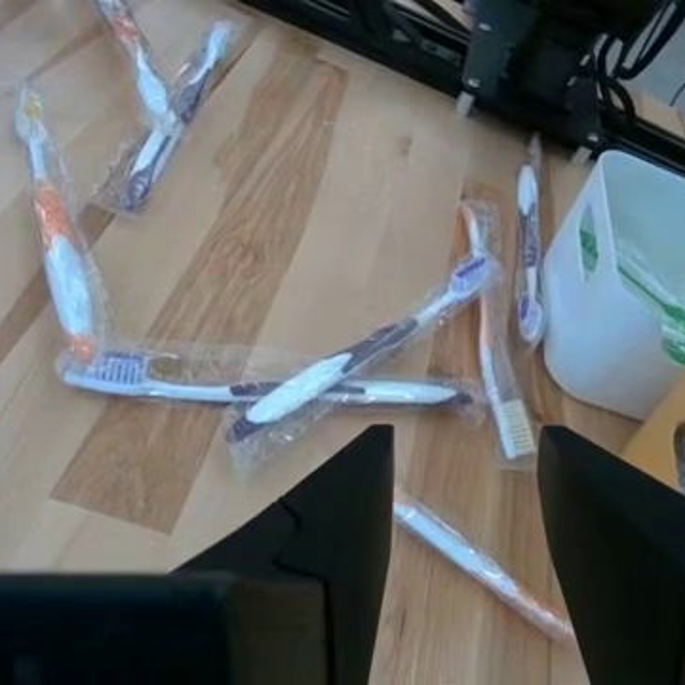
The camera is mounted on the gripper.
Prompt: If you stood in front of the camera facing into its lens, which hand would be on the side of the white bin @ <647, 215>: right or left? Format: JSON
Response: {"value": "left"}

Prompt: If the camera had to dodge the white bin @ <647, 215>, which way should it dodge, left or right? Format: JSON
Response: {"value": "left"}

